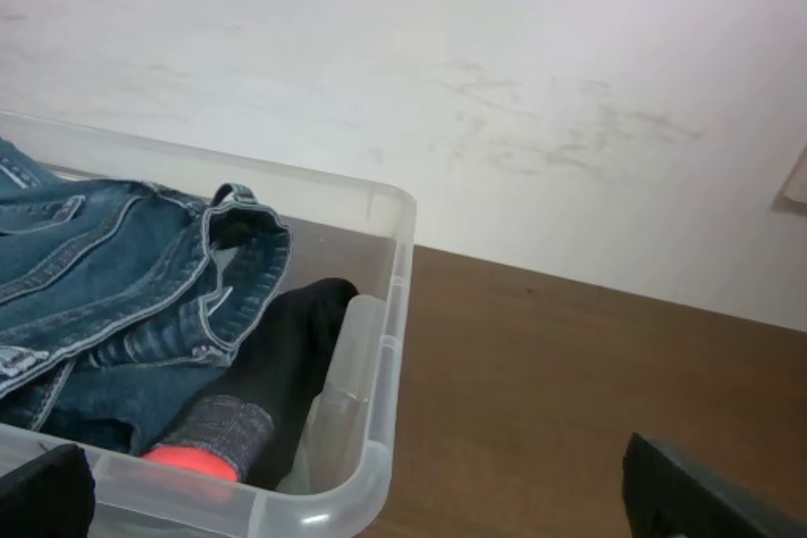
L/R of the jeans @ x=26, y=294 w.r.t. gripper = left
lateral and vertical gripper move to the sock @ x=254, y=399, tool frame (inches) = left 1.5 and down 2.8
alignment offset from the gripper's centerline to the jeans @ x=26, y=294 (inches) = left 5.8 and down 1.3
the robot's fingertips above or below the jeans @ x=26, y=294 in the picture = below
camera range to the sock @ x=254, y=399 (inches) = 9.0
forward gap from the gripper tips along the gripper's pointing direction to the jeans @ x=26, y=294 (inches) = 5.7
